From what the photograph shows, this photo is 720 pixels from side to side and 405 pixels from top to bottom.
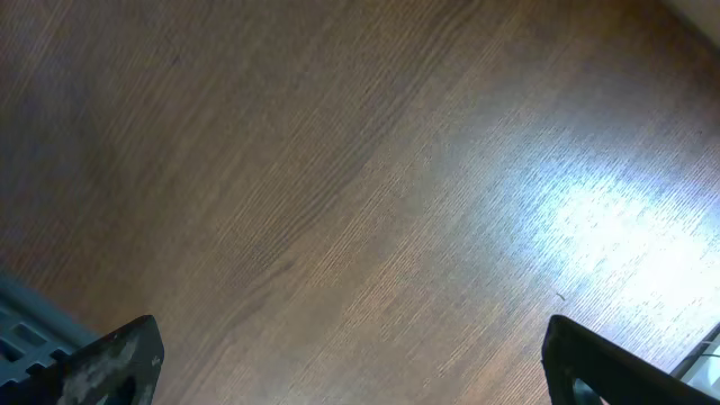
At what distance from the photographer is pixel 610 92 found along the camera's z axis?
319 mm

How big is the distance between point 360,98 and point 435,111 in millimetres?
67

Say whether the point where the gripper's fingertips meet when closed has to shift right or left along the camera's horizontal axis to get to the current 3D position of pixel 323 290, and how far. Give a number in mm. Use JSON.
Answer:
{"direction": "left", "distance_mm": 31}

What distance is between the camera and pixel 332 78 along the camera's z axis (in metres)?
0.312

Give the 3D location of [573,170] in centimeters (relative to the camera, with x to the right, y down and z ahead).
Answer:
(19.7, -2.8, 33.0)

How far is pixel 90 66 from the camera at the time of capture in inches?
12.04

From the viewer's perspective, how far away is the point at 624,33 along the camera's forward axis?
12.22 inches

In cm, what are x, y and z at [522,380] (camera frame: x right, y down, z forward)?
(16.8, 18.2, 36.7)

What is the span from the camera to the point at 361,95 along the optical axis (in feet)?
1.034

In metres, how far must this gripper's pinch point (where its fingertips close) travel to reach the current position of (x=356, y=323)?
0.270

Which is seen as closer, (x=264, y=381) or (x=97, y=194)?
(x=97, y=194)

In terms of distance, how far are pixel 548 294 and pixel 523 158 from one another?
0.445 feet

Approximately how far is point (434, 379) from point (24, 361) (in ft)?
1.169

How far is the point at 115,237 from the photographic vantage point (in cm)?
33.1

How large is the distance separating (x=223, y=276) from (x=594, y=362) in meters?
0.322

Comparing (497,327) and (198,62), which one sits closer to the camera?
(198,62)

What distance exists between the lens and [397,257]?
0.341 m

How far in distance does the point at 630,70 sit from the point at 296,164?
30.4cm

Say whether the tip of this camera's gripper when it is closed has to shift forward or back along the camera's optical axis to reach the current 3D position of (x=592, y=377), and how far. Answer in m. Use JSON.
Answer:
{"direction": "back", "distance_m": 0.024}

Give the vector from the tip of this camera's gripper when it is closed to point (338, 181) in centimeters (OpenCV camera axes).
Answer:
(-1.6, -5.2, 23.3)

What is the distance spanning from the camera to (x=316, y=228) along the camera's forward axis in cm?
33.5

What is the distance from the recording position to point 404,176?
0.328 meters

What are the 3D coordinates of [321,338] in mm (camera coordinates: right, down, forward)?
(-34, 133, 353)

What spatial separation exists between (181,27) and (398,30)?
0.596 ft

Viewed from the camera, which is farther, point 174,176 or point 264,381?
point 264,381
